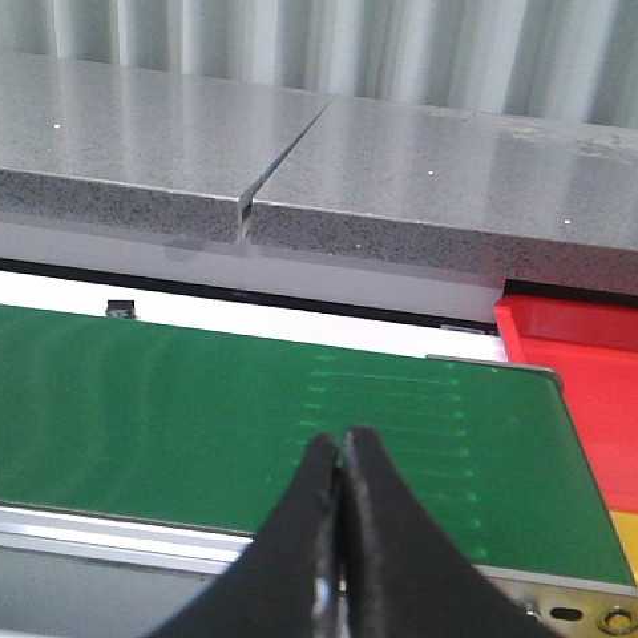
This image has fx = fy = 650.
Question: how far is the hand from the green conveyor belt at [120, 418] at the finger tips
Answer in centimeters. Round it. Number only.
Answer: 21

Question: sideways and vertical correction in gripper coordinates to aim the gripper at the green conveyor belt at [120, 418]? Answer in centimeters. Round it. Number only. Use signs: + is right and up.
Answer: [-11, -8]

